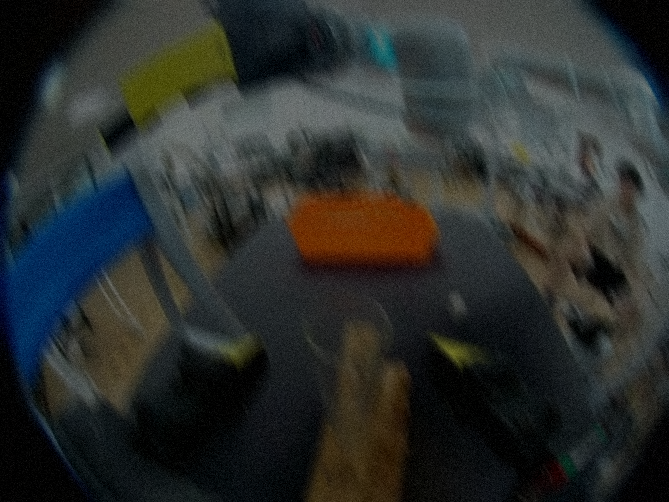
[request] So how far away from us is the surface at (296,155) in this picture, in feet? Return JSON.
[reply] {"estimate_ft": 11.3}
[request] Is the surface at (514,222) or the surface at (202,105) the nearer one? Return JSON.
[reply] {"estimate": "surface at (514,222)"}
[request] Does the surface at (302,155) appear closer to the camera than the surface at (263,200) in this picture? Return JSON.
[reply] {"estimate": false}
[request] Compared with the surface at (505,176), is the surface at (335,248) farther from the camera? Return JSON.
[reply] {"estimate": false}
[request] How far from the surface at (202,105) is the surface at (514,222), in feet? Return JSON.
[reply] {"estimate_ft": 23.0}
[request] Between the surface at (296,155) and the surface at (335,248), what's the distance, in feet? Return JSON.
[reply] {"estimate_ft": 11.8}
